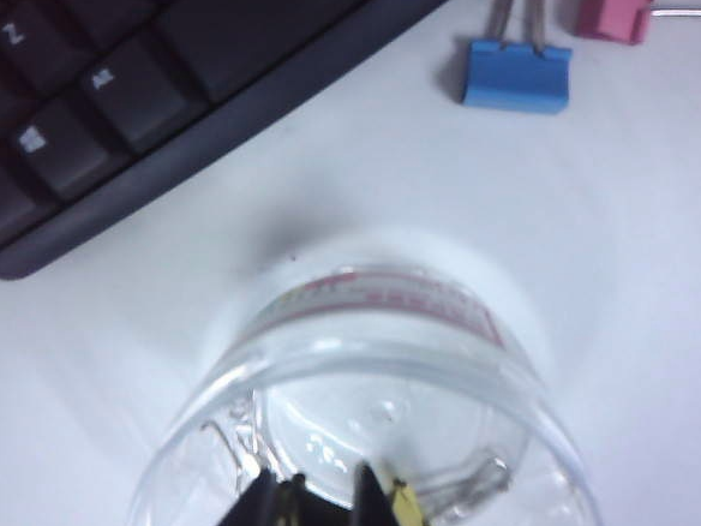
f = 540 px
**Camera-to-point at column 499, row 470 range?
A: 9 cm
B: 17 cm**
B

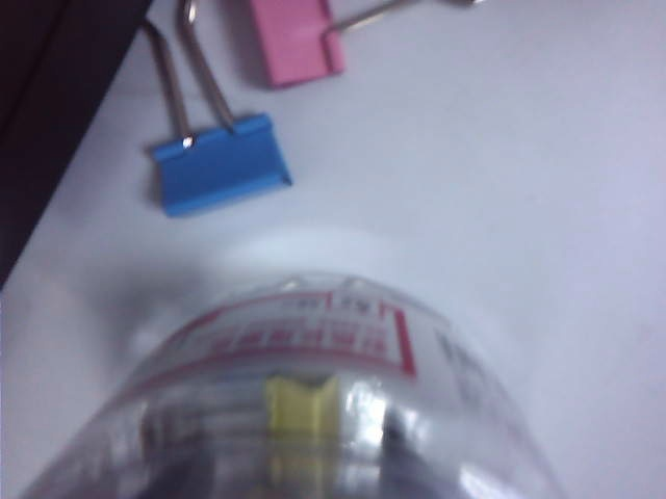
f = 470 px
**Camera-to-point at column 469, row 335 range?
A: 11 cm
B: 6 cm**
A

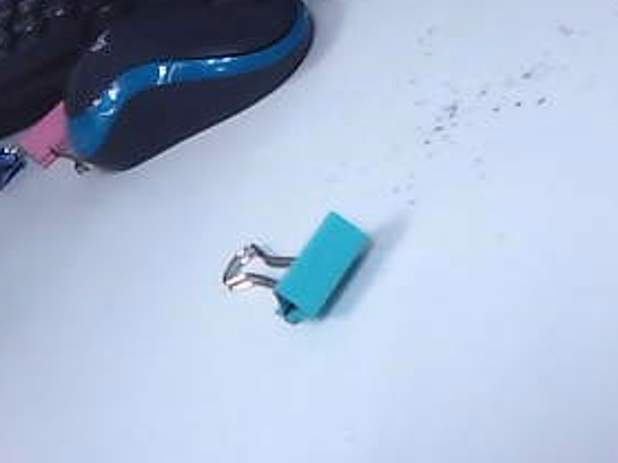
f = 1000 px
**Camera-to-point at column 127, row 233 range?
A: 33 cm
B: 71 cm
C: 7 cm
D: 16 cm**
A

